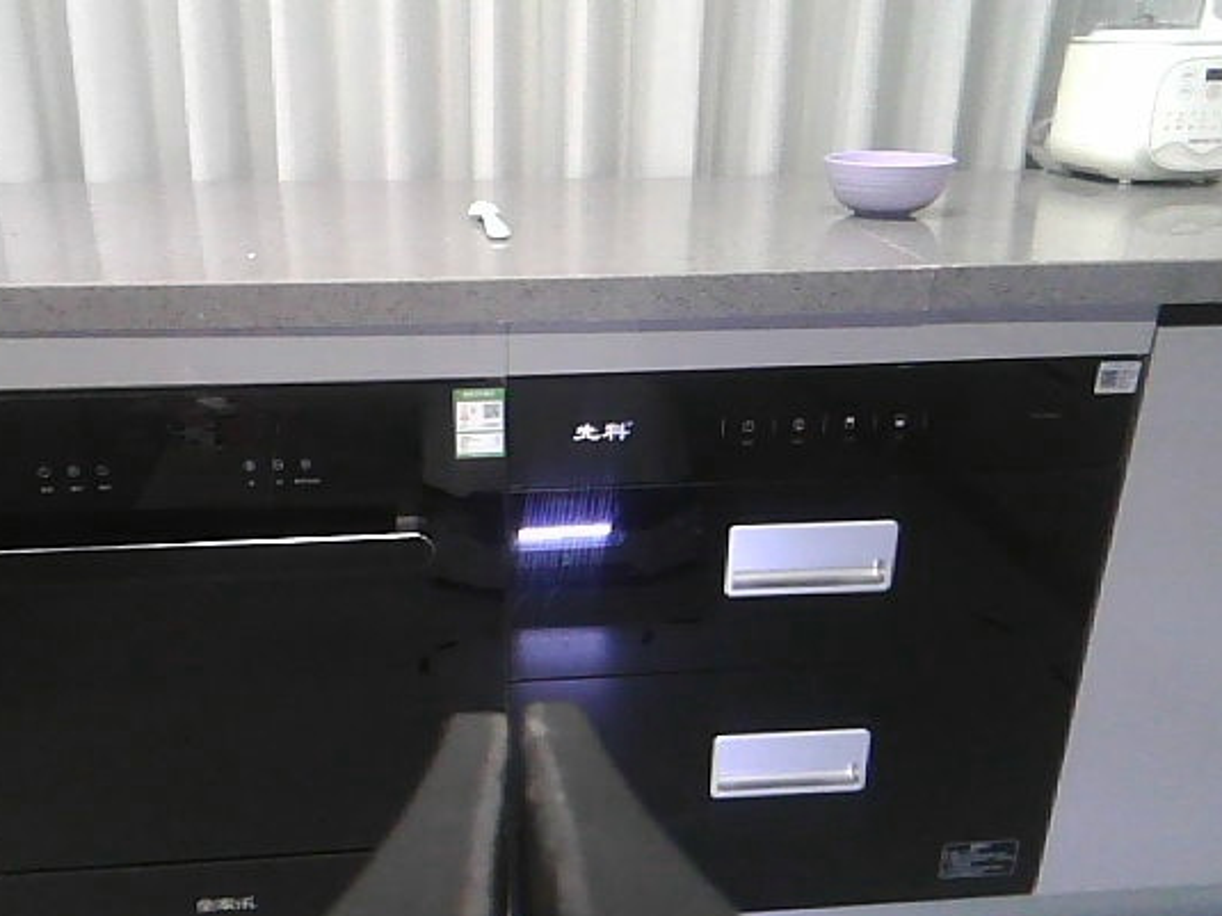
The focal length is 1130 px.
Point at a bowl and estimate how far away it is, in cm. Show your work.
Position in the image: (875, 181)
Edge pixels: (830, 185), (944, 185)
Span in pixels = 944 - 830 = 114 px
Actual span ≈ 11.1 cm
Depth = focal length * actual span / span in pixels = 1130 * 11.1 / 114 = 110.0 cm
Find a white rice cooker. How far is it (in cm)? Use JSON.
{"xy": [1159, 101], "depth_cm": 133.5}
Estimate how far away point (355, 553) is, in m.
1.020
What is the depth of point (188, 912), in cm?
117.0
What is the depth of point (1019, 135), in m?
1.555
